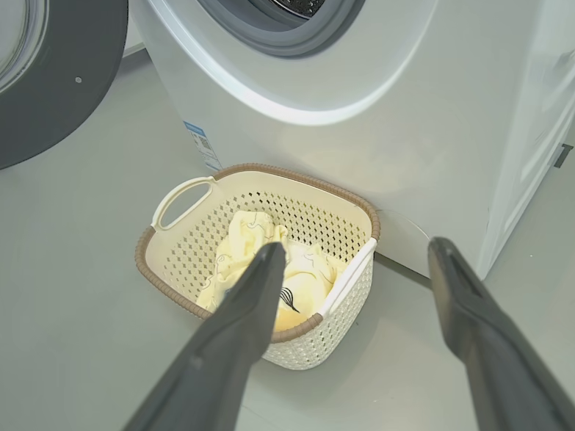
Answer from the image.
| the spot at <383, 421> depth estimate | 412 mm |
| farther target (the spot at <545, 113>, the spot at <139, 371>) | the spot at <139, 371> |
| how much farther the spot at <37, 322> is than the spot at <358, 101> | 273 mm |
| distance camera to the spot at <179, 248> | 549 mm |
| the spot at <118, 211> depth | 804 mm |
